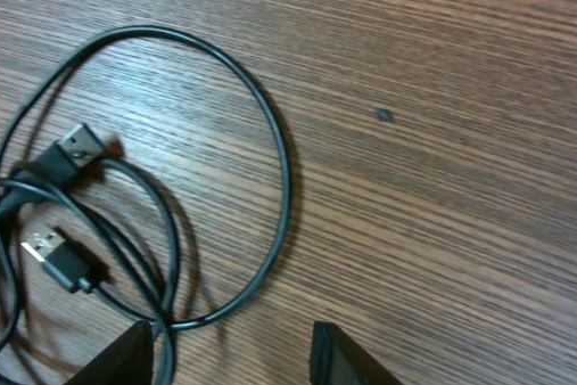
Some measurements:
Input: left or right of the gripper, the connector at (48, 246)?
Output: Left.
Input: How far must I push the gripper forward so the fingertips line up with the connector at (48, 246)? A rough figure will do.
Output: Around 2 inches.
